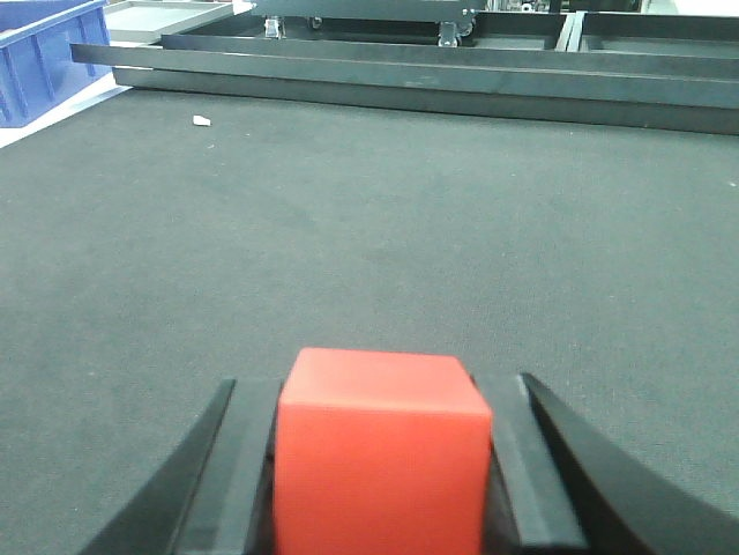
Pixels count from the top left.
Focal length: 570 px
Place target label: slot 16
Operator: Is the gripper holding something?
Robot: Yes, it is holding a red block.
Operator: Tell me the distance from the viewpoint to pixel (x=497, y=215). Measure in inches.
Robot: 27.2 in
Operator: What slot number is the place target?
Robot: Slot 16
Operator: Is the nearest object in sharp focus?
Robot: No, slightly blurry
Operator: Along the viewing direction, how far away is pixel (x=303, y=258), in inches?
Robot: 24.6 in
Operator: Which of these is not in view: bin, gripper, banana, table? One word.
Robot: Banana
